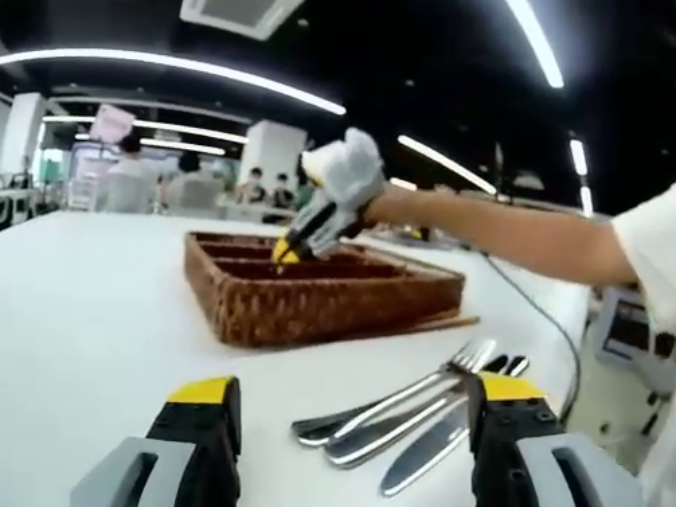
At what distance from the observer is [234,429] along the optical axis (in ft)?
0.29

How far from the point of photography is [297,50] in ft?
8.29

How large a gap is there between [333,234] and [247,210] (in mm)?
2668

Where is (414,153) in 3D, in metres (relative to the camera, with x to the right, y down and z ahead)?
(1.266, -1.655, 4.417)

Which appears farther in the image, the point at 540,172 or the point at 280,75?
the point at 540,172

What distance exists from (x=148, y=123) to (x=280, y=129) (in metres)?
2.44

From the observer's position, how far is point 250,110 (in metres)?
4.08

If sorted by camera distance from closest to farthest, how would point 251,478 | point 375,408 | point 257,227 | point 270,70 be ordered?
1. point 251,478
2. point 375,408
3. point 257,227
4. point 270,70

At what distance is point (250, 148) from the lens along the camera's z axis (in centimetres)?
415.1

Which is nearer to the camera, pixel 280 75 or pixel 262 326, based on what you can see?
pixel 262 326

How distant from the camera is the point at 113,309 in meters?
0.19

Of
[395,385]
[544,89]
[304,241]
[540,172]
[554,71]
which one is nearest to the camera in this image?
[395,385]

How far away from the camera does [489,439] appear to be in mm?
65

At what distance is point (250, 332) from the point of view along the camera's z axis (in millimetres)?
199

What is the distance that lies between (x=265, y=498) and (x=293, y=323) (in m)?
0.15

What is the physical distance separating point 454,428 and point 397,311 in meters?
0.16

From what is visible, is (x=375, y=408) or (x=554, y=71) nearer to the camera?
(x=375, y=408)

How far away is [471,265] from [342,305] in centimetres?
91.2

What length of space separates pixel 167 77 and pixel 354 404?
15.984 ft

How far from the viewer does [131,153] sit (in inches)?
62.36

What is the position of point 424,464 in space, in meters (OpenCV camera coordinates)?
(0.042, 0.103, 0.107)

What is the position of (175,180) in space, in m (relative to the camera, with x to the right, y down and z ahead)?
(-1.403, -0.630, 2.115)

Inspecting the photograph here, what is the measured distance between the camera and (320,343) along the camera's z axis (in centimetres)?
23.2
